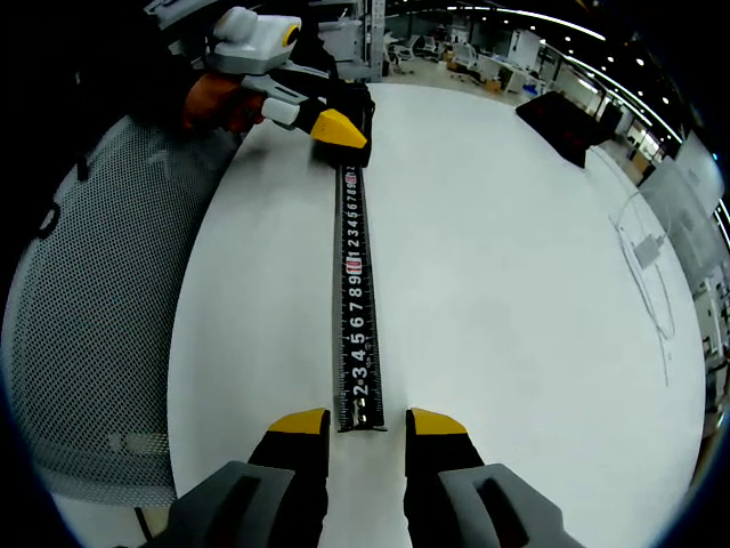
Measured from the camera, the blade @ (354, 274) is 16.4 cm away.
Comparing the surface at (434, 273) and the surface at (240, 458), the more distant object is the surface at (434, 273).
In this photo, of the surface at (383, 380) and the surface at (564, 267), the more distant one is the surface at (564, 267).
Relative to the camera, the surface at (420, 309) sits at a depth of 16.2 cm.
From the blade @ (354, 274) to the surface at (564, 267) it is 20.7 cm.
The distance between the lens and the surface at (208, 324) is 15.3 cm.
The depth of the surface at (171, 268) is 18.3 cm.
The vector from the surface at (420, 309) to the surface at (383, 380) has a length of 5.4 cm.
